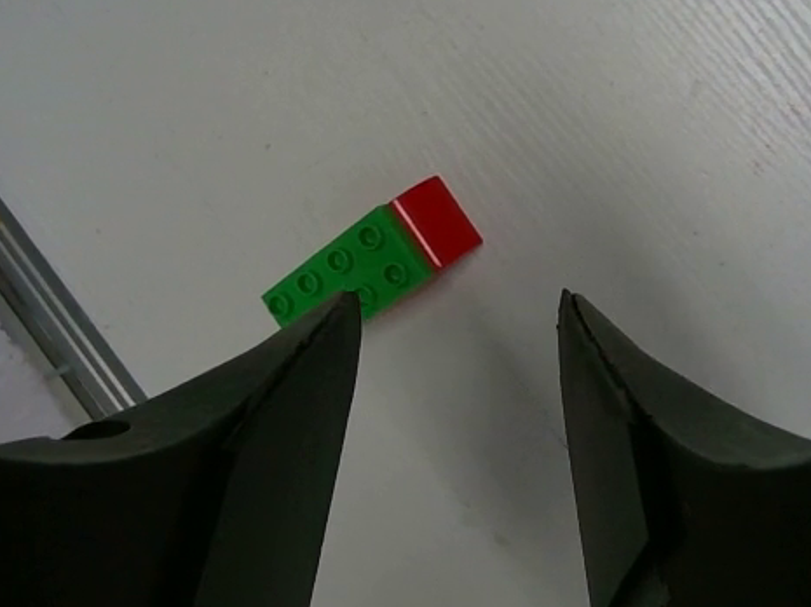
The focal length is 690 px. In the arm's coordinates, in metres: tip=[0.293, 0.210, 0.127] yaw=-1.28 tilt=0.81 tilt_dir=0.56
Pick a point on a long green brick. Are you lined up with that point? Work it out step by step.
Long green brick: at (372, 260)
Going straight down, the gripper lands at: (553, 244)
Offset right in the picture ≈ -0.061 m
Offset up in the picture ≈ -0.005 m
Picture right, in the arm's axes = (cos(yaw), sin(yaw)) = (cos(-1.28), sin(-1.28)) = (0.287, -0.958)
Picture up, in the arm's axes = (-sin(yaw), cos(yaw)) = (0.958, 0.287)
Move = offset right × picture right + offset up × picture up = -0.061 × (0.287, -0.958) + (-0.005) × (0.958, 0.287) = (-0.022, 0.057) m
New position = tip + move = (0.293, 0.210) + (-0.022, 0.057) = (0.271, 0.267) m
Length of the move = √((-0.022)² + 0.057²) = 0.061 m
Lined up (within 0.02 m)? 0.061 ≥ 0.02, so no
